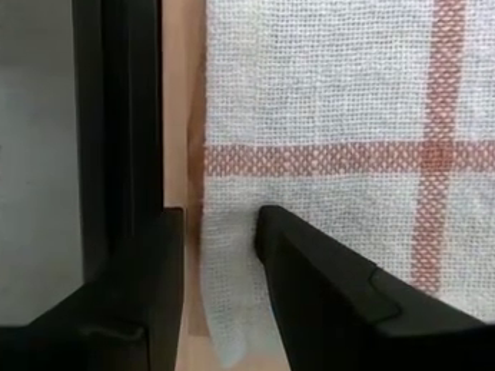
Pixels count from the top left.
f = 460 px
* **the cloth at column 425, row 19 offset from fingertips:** 41 mm to the right, 48 mm up and 4 mm forward
